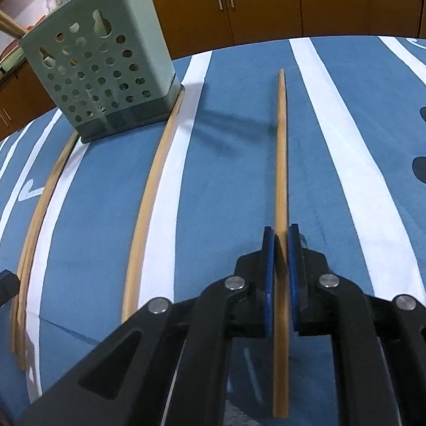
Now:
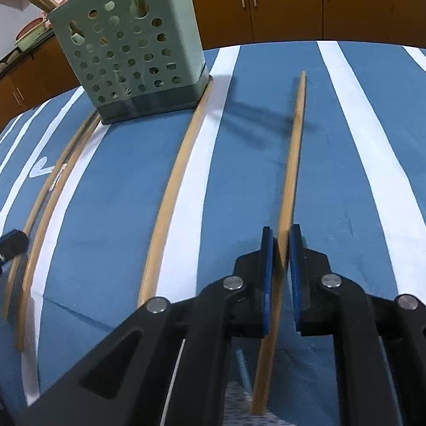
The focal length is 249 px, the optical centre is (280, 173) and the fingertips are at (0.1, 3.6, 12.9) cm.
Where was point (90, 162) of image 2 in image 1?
[72, 183]
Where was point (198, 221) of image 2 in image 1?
[172, 236]
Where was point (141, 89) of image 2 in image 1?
[114, 106]
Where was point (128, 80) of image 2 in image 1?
[101, 98]
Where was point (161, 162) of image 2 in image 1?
[137, 177]
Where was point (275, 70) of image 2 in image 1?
[248, 73]
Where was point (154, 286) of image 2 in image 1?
[135, 304]
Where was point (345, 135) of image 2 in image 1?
[316, 137]
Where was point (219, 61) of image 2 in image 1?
[191, 69]
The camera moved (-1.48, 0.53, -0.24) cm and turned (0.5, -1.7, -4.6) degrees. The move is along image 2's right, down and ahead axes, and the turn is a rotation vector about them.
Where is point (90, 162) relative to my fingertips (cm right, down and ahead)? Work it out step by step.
In image 1: (72, 183)
Lens distortion: too large to triangulate
Depth by eye ≈ 18.3 cm
Right of the camera ≈ -17.8 cm
Down from the camera ≈ -1.0 cm
From the fingertips = (right, down, depth) − fingertips = (-17.8, -1.0, 18.3) − (0.1, 3.6, 12.9) = (-17.9, -4.6, 5.4) cm
Would closing now pinch that exact spot? no
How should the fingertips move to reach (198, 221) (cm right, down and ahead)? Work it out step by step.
In image 1: (172, 236)
Lens distortion: too large to triangulate
Depth by eye ≈ 14.1 cm
Right of the camera ≈ -4.9 cm
Down from the camera ≈ 2.8 cm
From the fingertips = (right, down, depth) − fingertips = (-4.9, 2.8, 14.1) − (0.1, 3.6, 12.9) = (-5.0, -0.8, 1.2) cm
Would closing now pinch that exact spot? no
